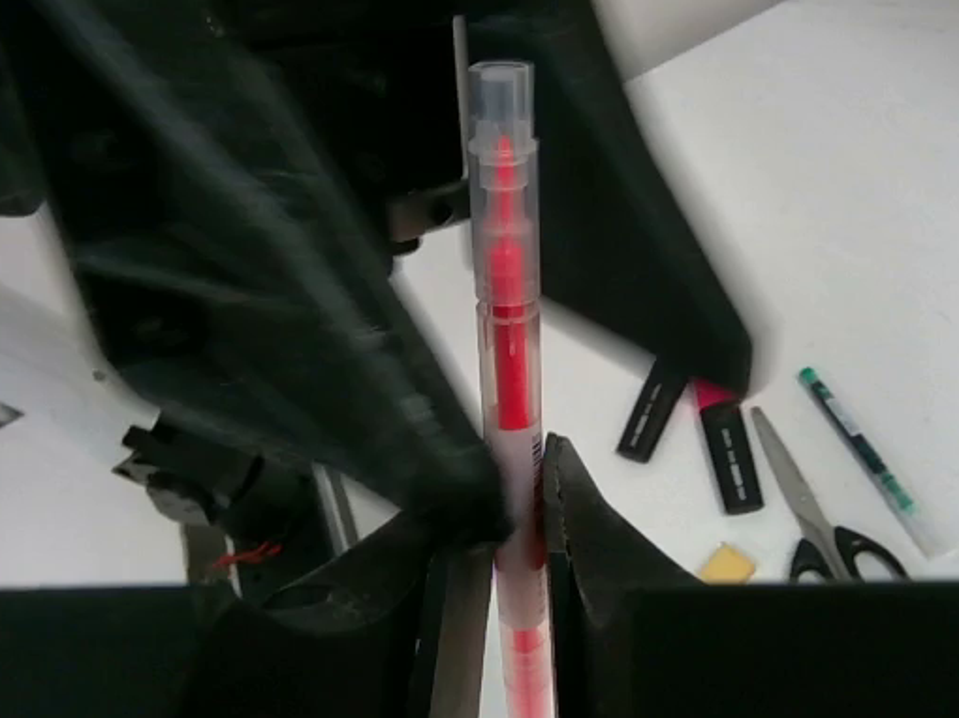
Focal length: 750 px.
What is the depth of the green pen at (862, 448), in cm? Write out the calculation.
True size ≈ 13.6 cm
Edges: (806, 369), (938, 554)
Size in the image = √((938 - 806)² + (554 - 369)²) = 227 px
Distance = focal length · true size / size in the image = 750 · 13.6 / 227 = 44.9 cm
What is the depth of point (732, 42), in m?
0.721
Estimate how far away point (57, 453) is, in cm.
65.4
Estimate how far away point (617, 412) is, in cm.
51.8
